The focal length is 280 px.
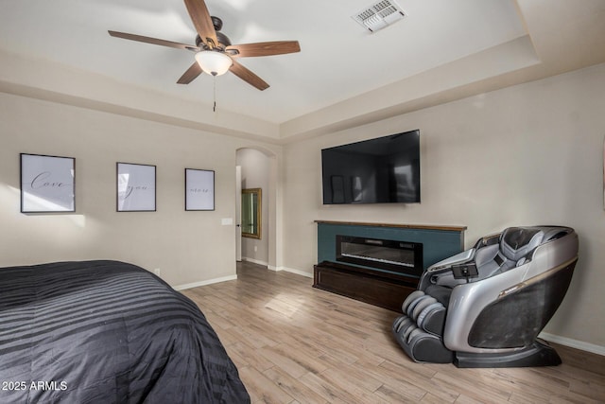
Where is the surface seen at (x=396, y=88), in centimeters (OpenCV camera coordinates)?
(115, -138, 344)

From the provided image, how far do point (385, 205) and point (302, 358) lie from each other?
7.82ft

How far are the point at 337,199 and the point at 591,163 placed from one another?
9.16 ft

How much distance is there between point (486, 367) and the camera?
2.23 metres

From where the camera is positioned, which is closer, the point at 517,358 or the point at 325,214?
the point at 517,358

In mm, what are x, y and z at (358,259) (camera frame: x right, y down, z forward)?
(855, 877, 4293)

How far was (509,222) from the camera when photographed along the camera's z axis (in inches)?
116

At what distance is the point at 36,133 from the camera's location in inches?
127

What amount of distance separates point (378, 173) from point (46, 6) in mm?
3609

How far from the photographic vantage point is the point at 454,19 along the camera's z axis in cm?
232

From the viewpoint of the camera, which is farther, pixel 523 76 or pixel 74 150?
pixel 74 150

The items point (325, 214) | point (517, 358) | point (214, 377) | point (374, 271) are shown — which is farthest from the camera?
point (325, 214)

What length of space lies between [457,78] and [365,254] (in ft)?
8.40

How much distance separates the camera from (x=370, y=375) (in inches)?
85.5

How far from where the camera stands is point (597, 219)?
2.48 m

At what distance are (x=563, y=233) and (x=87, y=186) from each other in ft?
16.4

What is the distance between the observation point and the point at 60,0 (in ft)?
6.80

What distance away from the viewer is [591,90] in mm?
2525

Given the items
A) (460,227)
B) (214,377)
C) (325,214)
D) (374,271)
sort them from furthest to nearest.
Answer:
(325,214), (374,271), (460,227), (214,377)

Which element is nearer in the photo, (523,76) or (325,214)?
(523,76)

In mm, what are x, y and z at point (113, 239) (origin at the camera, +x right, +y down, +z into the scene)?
(-2514, 504, 3764)

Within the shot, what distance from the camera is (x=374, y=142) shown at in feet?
12.7

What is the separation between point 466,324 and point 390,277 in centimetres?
155
